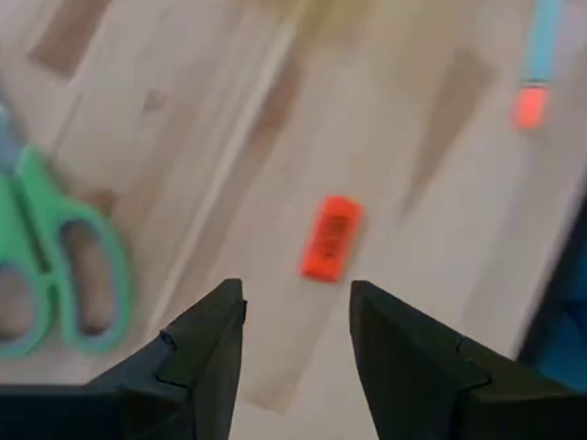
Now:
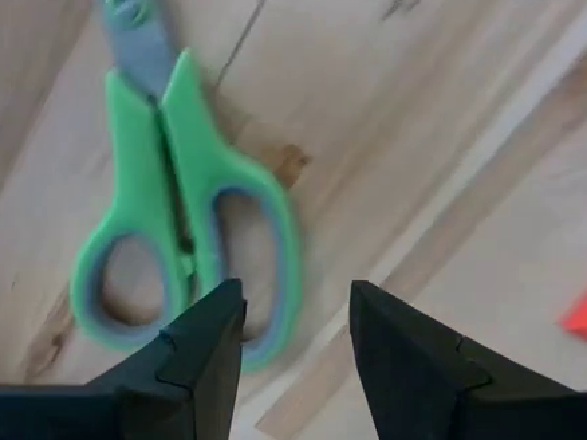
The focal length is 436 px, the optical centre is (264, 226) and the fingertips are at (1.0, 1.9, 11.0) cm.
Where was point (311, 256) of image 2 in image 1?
[134, 260]
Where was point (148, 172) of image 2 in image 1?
[11, 220]
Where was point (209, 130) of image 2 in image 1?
[51, 188]
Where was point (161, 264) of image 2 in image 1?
[28, 283]
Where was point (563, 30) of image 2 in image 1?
[240, 110]
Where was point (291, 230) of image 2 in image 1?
[118, 243]
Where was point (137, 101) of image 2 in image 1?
out of view
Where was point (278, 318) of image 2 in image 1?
[117, 311]
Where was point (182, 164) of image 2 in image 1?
[38, 210]
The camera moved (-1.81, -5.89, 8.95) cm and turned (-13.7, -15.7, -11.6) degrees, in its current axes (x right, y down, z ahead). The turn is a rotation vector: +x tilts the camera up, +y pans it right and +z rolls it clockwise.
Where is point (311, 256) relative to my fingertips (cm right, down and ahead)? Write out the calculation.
Same point in image 1: (134, 260)
Lens distortion: small
Without the rotation = (134, 260) rotated by (13.7, 15.7, 11.6) degrees = (262, 142)
Shift in y = 142 − 256 = -114 px
Pixels from centre = 142 − 226 = -84 px
Depth = (focal length × move down − pixels from centre × move ahead) ÷ shift = (436 × (-5.89) − (-84) × 8.95) ÷ (-114) = (-2568.04 − (-751.8)) ÷ (-114) = -1816.24 ÷ (-114) = 15.9 cm
Right of the camera = (x − centre x) × depth ÷ focal length = (311 − 264) × 15.9 ÷ 436 = 1.7 cm
Down from the camera = (y − centre y) × depth ÷ focal length = (256 − 226) × 15.9 ÷ 436 = 1.1 cm
Offset = (right, down, depth) − fingertips = (1.7, 1.1, 15.9) − (1.0, 1.9, 11.0) = (0.7, -0.8, 4.9) cm
Between the fingers? no
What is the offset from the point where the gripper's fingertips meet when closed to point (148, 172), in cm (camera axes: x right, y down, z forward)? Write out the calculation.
Same point in image 1: (11, 220)
Lens distortion: small
Without the rotation = (11, 220) rotated by (13.7, 15.7, 11.6) degrees = (160, 83)
Shift in y = 83 − 172 = -89 px
Pixels from centre = 83 − 226 = -143 px
Depth = (focal length × move down − pixels from centre × move ahead) ÷ shift = (436 × (-5.89) − (-143) × 8.95) ÷ (-89) = (-2568.04 − (-1279.85)) ÷ (-89) = -1288.19 ÷ (-89) = 14.5 cm
Right of the camera = (x − centre x) × depth ÷ focal length = (148 − 264) × 14.5 ÷ 436 = -3.9 cm
Down from the camera = (y − centre y) × depth ÷ focal length = (172 − 226) × 14.5 ÷ 436 = -1.8 cm
Offset = (right, down, depth) − fingertips = (-3.9, -1.8, 14.5) − (1.0, 1.9, 11.0) = (-4.9, -3.7, 3.5) cm
Between the fingers? no
